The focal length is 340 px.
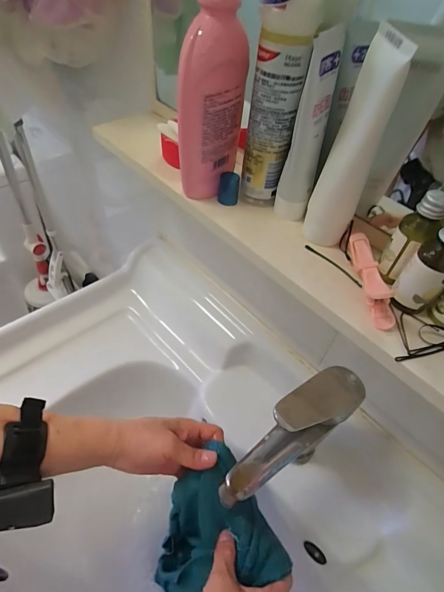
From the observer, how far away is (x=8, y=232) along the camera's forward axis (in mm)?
1301

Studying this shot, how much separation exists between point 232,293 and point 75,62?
378 mm

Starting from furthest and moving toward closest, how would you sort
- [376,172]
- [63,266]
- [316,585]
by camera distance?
[63,266] → [316,585] → [376,172]

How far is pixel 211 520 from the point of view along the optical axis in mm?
371

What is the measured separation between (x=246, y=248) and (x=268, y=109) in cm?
11.1

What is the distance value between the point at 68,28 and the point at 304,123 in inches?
12.77

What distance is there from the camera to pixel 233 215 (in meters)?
0.32

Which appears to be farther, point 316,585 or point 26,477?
point 316,585

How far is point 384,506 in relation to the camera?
41.3 centimetres

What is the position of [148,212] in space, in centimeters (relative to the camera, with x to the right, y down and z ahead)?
(-28.8, -32.9, 135.0)

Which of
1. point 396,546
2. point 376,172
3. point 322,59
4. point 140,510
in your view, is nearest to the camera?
point 322,59

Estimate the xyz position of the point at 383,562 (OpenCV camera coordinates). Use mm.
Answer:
(186, 308, 397)

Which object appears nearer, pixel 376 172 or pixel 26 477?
pixel 376 172

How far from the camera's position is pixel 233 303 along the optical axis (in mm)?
555

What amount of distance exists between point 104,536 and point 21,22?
2.156 ft

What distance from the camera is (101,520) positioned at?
1.564ft

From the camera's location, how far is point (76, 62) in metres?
0.44

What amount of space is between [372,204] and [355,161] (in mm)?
64

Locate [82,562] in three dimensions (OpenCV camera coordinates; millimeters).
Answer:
(-177, 337, 433)

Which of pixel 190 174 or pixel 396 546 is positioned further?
pixel 396 546

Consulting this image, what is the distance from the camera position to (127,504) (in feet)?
1.65

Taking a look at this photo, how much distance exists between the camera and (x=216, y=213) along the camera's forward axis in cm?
32.3

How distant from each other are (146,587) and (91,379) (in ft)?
0.93
